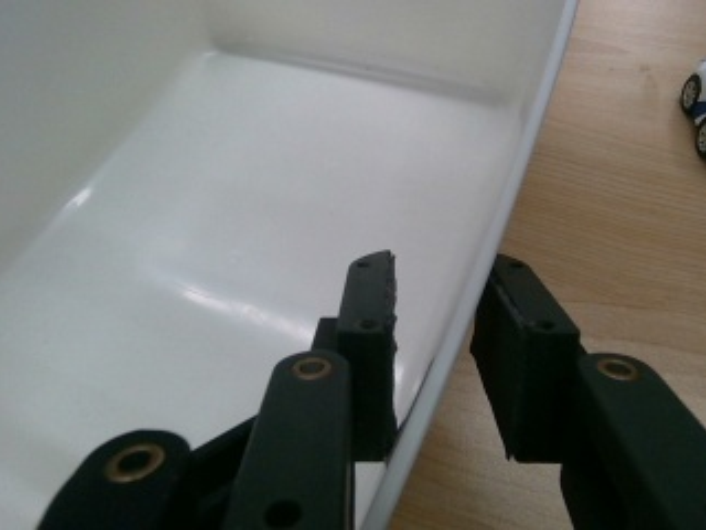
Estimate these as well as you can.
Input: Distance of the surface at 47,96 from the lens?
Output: about 21.0 centimetres
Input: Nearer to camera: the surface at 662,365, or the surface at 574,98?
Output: the surface at 662,365
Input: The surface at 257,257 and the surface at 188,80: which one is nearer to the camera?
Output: the surface at 257,257
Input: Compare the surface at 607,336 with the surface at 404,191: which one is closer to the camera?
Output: the surface at 607,336
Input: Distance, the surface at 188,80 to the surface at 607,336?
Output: about 23.9 centimetres
